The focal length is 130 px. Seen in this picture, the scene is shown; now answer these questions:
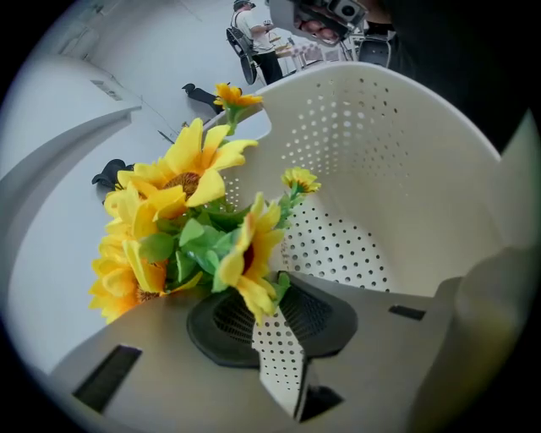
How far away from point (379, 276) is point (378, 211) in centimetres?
7.6

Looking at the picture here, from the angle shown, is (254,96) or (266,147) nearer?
(254,96)

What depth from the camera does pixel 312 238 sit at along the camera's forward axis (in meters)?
0.152

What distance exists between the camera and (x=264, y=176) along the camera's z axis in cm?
14.8

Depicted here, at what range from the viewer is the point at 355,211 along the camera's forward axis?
13.9 centimetres

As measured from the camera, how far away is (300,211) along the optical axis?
171 millimetres

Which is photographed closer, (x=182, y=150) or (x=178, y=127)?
(x=182, y=150)

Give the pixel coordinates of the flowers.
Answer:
(186, 183)

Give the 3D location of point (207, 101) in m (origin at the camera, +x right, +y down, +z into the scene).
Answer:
(-1.008, -1.823, 1.574)

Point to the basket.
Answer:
[397,168]

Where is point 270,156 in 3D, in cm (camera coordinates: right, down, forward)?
(0.1, -5.9, 12.5)

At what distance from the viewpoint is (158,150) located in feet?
4.065

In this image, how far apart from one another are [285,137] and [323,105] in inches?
1.75

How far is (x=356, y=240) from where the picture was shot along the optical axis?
0.421ft

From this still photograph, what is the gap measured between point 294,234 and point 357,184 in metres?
0.107

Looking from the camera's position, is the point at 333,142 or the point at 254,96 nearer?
the point at 254,96

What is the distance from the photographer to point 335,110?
0.086 meters

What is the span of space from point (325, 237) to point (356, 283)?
0.209ft

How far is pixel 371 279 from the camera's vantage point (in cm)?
10.6
